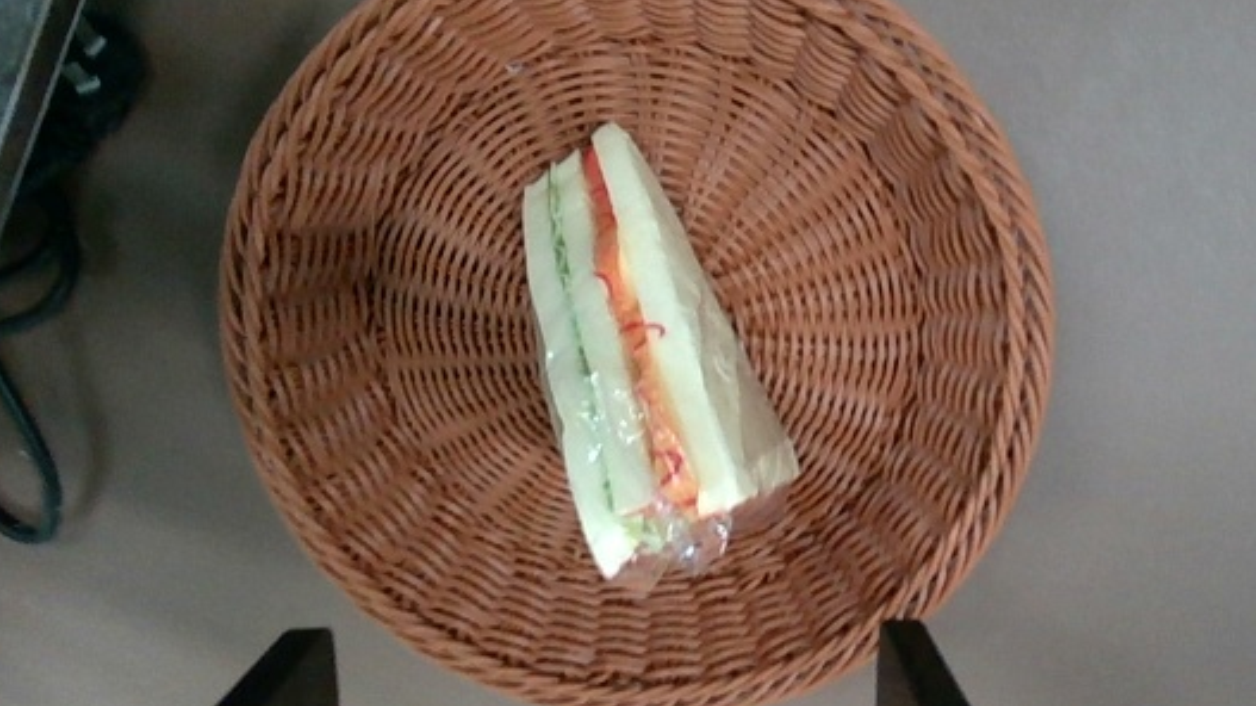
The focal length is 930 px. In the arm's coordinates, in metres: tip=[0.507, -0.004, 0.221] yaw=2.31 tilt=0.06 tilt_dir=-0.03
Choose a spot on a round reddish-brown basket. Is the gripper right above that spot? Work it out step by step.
Round reddish-brown basket: pixel (840, 177)
Spot straight below the gripper: (704, 444)
Offset right in the image ≈ 0.045 m
Offset up in the image ≈ 0.070 m
Image right, in the arm's axes = (cos(yaw), sin(yaw)) = (cos(2.31), sin(2.31)) = (-0.674, 0.739)
Image up, in the arm's axes = (-sin(yaw), cos(yaw)) = (-0.739, -0.674)
Move = offset right × image right + offset up × image up = 0.045 × (-0.674, 0.739) + 0.070 × (-0.739, -0.674) = (-0.082, -0.014) m
Target = tip + move = (0.507, -0.004) + (-0.082, -0.014) = (0.425, -0.018) m
Length of the move = √((-0.082)² + (-0.014)²) = 0.083 m
Lined up (within 0.02 m)? 0.083 ≥ 0.02, so no
